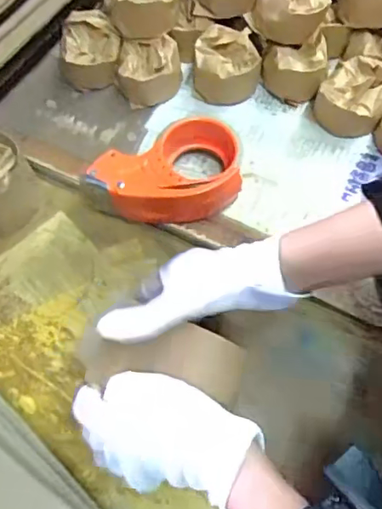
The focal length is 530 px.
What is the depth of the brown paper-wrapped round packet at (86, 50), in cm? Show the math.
Edges: (89, 10), (90, 91)
Real size ≈ 9.6 cm
Apparent size = √((90 − 89)² + (91 − 10)²) = 81 px
Distance = focal length × real size / apparent size = 530 × 9.6 / 81 = 62.8 cm
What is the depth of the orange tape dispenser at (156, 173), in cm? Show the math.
Edges: (109, 205), (240, 149)
Real size ≈ 14.7 cm
Apparent size = √((240 − 109)² + (205 − 149)²) = 142 px
Distance = focal length × real size / apparent size = 530 × 14.7 / 142 = 54.9 cm
